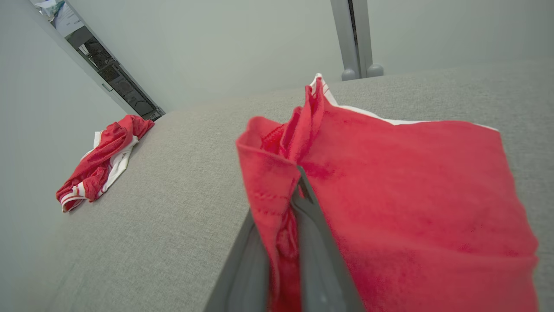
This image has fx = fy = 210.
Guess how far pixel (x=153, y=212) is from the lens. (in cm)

Pixel (x=153, y=212) sits about 27.3 cm away.

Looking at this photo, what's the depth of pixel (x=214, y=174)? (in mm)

The camera is 275 mm from pixel (x=214, y=174).

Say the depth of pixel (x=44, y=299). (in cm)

Around 26.9 cm.

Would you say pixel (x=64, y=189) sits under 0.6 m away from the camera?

Yes.

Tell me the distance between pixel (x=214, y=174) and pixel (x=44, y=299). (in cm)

Around 29.6 cm, point to point.

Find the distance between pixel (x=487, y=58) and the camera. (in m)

0.452 m, roughly.

